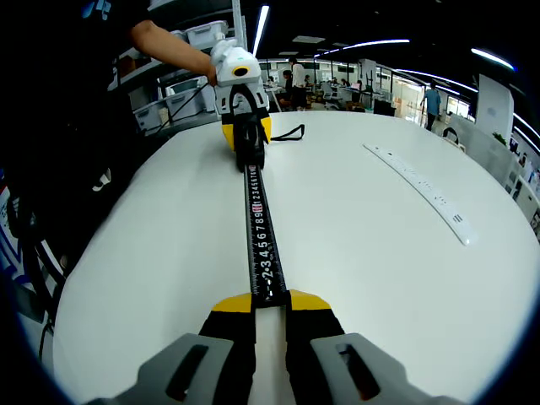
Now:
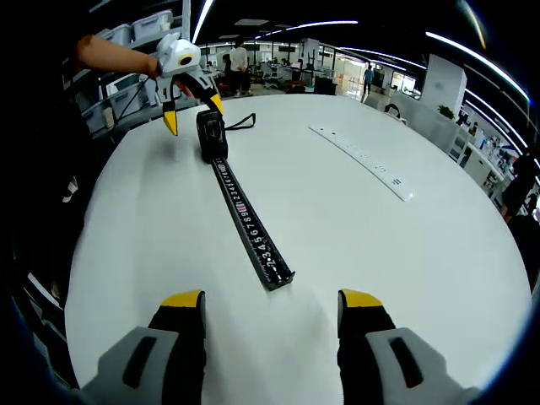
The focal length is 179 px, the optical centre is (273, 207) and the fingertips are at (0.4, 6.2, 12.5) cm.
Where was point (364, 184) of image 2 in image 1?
[421, 217]
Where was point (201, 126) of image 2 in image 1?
[235, 128]
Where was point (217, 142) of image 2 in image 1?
[253, 147]
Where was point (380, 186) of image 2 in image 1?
[439, 220]
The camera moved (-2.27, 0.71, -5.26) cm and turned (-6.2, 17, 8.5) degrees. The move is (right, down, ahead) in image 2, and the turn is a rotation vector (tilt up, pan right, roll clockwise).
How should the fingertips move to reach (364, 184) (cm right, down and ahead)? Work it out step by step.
Same point in image 1: (421, 217)
Lens distortion: too large to triangulate
Estimated depth ≈ 26.8 cm
Right of the camera ≈ 15.2 cm
Down from the camera ≈ -3.9 cm
Offset = (right, down, depth) - fingertips = (15.2, -3.9, 26.8) - (0.4, 6.2, 12.5) = (14.8, -10.1, 14.3) cm
Between the fingers? no
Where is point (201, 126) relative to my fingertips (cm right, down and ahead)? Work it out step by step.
Same point in image 1: (235, 128)
Lens distortion: too large to triangulate
Estimated depth ≈ 25.9 cm
Right of the camera ≈ -12.1 cm
Down from the camera ≈ -13.7 cm
Offset = (right, down, depth) - fingertips = (-12.1, -13.7, 25.9) - (0.4, 6.2, 12.5) = (-12.5, -19.9, 13.4) cm
Between the fingers? no
